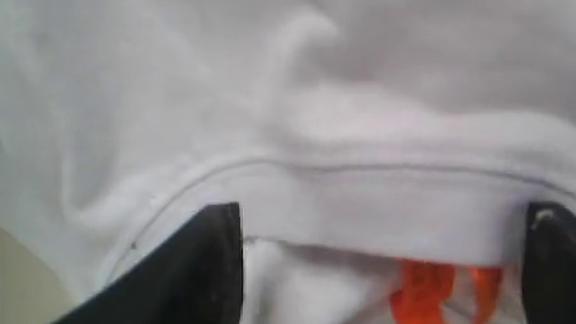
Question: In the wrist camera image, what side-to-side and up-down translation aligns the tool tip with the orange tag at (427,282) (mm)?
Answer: Right 10 mm, down 21 mm

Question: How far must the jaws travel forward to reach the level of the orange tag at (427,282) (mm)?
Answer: 17 mm

